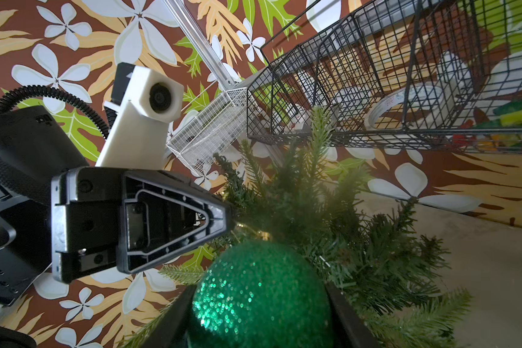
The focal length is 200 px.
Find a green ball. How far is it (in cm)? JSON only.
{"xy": [261, 318], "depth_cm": 6.4}
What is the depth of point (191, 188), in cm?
14.1
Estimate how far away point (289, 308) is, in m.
0.066
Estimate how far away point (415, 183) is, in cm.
45.2
